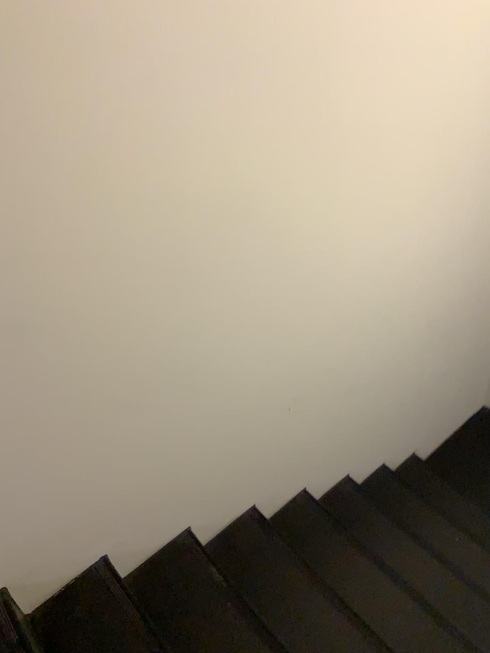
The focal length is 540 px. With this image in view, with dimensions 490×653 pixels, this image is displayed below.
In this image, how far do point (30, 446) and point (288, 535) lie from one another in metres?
1.24

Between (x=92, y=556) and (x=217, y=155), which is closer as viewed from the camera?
(x=217, y=155)

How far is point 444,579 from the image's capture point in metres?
2.15

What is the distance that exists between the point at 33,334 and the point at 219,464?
2.97ft

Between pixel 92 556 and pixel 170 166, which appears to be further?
pixel 92 556

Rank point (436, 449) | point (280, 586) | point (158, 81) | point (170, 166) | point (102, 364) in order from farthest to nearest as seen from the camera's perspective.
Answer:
point (436, 449) → point (280, 586) → point (102, 364) → point (170, 166) → point (158, 81)

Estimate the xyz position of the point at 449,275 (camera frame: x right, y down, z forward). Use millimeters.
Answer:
(878, -213, 2352)

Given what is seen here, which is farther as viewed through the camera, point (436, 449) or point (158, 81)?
point (436, 449)

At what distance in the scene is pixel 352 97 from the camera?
4.87 feet

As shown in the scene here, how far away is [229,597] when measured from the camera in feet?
5.55

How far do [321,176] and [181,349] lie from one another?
0.63 m

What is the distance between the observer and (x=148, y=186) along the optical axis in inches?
47.0

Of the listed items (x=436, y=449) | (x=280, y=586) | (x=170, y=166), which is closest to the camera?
(x=170, y=166)

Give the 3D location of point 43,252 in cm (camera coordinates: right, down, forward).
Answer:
(-41, -15, 110)

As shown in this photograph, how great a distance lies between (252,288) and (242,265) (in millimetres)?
96

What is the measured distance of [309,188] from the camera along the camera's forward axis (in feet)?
5.04

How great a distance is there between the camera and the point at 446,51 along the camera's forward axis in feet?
5.45

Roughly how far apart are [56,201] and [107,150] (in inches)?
5.7

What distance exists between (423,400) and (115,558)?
68.6 inches

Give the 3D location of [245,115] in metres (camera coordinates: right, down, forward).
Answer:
(0.00, -0.49, 1.28)

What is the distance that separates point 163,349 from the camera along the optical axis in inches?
56.9

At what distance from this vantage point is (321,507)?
7.75 ft

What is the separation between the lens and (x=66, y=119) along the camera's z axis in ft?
3.34
